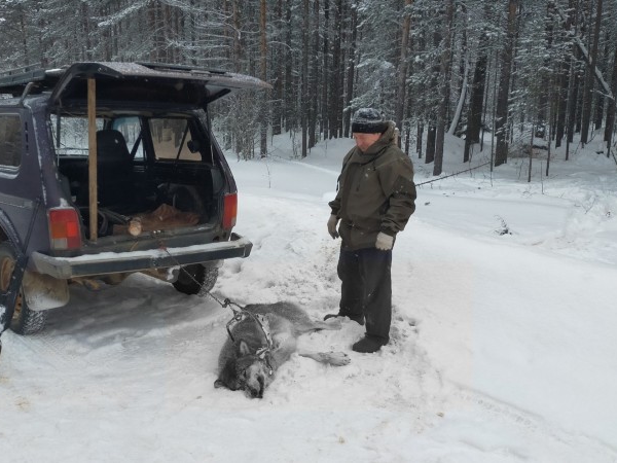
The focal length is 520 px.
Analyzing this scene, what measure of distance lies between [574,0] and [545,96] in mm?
6317

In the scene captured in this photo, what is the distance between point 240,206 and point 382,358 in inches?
156

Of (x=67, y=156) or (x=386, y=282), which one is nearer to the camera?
(x=386, y=282)

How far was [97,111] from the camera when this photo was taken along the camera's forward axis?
4383mm

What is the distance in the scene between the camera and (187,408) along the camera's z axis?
3332 mm

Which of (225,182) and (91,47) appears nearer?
(225,182)

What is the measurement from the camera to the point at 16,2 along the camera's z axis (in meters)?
29.7

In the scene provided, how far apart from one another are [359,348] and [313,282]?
4.96 ft

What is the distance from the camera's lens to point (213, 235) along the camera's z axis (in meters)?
4.72

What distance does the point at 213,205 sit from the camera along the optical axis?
491cm

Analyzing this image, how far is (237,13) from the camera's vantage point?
20.4 meters

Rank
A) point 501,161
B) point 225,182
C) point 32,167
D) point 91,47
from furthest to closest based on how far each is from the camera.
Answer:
point 91,47 > point 501,161 > point 225,182 > point 32,167

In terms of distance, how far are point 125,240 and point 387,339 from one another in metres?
2.23

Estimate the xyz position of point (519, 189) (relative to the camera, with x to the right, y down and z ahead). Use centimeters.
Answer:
(595, -117, 1499)

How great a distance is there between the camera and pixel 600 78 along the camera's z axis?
25025mm

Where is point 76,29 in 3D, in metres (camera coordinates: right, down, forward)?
(-13.58, -11.84, 30.00)

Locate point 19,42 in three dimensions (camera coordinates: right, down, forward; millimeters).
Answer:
(-17805, -11609, 31348)

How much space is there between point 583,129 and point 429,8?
14711 mm

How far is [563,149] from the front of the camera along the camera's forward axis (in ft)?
96.6

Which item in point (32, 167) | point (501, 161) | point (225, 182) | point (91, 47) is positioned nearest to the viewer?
point (32, 167)

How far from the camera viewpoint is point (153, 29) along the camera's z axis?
998 inches

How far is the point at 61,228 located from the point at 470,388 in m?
3.14

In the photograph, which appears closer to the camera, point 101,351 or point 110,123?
point 101,351
